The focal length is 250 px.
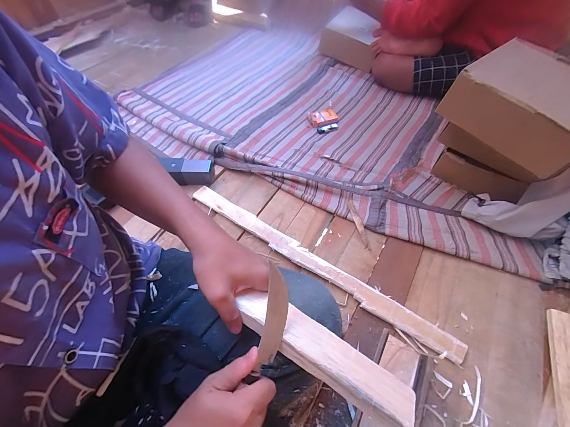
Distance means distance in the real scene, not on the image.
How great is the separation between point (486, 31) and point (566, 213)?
67.1 cm

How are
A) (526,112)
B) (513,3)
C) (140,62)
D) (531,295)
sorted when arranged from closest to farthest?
(526,112)
(531,295)
(513,3)
(140,62)

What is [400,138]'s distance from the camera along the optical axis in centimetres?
86.1

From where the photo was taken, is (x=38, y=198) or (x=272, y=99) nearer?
(x=38, y=198)

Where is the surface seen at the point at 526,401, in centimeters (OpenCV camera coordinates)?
(44.2, 34.4, 44.8)

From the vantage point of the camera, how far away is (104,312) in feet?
0.889

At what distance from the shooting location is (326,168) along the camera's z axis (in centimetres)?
76.2

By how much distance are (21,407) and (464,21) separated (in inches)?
51.51

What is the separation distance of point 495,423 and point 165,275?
2.030 feet

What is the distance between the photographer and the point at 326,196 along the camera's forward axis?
2.274 ft

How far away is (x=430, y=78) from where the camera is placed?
0.916m

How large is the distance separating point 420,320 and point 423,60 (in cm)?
90.7

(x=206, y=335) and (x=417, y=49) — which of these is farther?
(x=417, y=49)

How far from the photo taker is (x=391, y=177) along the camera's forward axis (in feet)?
2.359

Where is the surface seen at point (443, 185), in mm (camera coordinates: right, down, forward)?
(465, -81, 721)

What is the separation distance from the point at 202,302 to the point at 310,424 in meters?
0.304

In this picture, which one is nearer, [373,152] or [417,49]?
[373,152]

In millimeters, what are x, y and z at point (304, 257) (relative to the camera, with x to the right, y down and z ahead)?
(46, 102, 573)

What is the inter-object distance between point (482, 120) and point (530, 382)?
52.1 cm

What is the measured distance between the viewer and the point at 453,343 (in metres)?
0.483

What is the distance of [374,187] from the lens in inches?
27.27

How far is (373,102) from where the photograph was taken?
952 millimetres

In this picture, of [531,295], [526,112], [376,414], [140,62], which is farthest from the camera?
[140,62]
